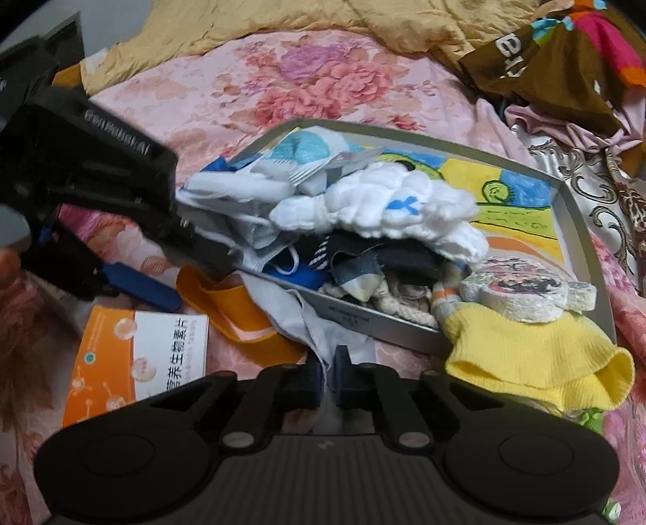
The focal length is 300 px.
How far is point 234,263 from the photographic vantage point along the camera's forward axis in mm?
170

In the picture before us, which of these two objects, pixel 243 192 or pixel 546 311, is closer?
pixel 546 311

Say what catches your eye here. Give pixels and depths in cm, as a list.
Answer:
- yellow blanket (282, 24): 48.0 cm
- shallow grey tray (363, 323): 16.8 cm
- yellow sock (537, 363): 10.0 cm
- grey cloth (307, 323): 16.2 cm

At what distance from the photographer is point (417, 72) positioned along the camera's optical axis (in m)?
0.459

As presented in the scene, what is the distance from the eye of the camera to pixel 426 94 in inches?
16.93

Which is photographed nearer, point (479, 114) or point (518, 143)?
point (518, 143)

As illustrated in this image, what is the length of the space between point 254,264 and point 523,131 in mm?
478

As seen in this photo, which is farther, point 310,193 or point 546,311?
point 310,193

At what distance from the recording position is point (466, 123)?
0.409m

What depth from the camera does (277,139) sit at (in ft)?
1.093

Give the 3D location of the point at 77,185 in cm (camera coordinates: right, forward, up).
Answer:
(-10.9, 9.2, 4.2)

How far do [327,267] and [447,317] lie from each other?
0.071 metres

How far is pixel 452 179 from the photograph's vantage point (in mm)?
298

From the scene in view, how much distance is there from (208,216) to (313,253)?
74 mm

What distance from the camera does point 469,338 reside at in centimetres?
11.0

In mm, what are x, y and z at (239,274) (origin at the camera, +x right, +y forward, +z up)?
(-52, 172, 4)

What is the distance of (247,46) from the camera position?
482mm

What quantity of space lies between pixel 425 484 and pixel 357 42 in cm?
69.7
